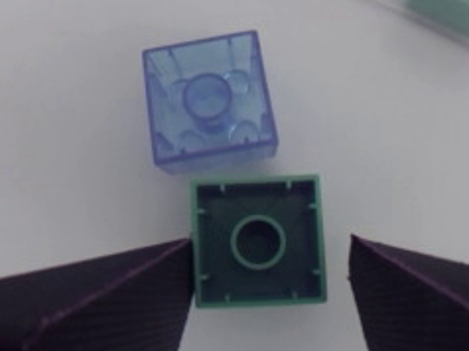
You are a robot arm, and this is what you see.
Which is safer from a crop that removes the top part of the photo, the translucent blue plastic brick near <211, 117> or the green plastic brick near <255, 215>?
1. the translucent blue plastic brick 2. the green plastic brick
2
If the picture were flipped upside down, would the translucent blue plastic brick near <211, 117> be above the green plastic brick near <255, 215>?
1. yes 2. no
2
